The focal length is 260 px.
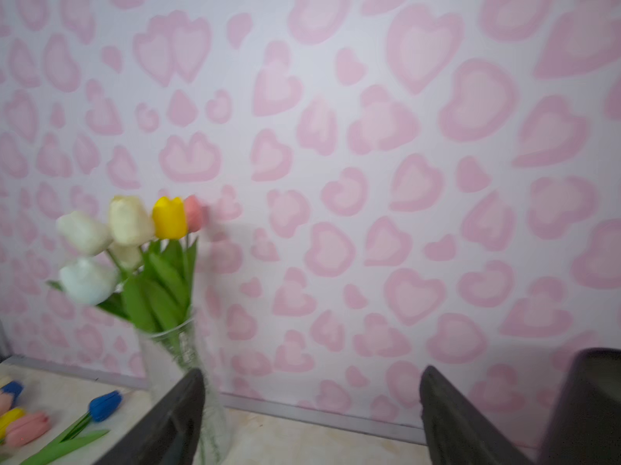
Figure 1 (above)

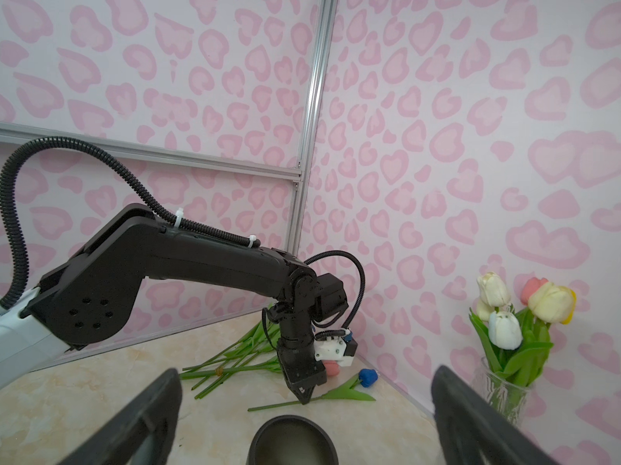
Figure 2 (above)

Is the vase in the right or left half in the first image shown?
Left.

